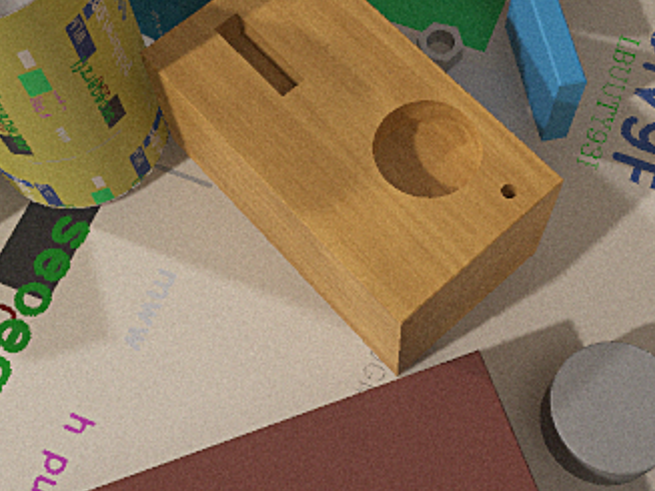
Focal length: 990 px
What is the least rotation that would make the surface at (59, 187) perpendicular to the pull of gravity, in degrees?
90°
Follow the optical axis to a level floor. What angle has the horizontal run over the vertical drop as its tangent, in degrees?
22°
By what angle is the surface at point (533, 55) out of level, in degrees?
90°
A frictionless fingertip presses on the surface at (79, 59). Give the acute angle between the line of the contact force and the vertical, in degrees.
90°
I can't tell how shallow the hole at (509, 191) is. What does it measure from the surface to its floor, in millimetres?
8 mm
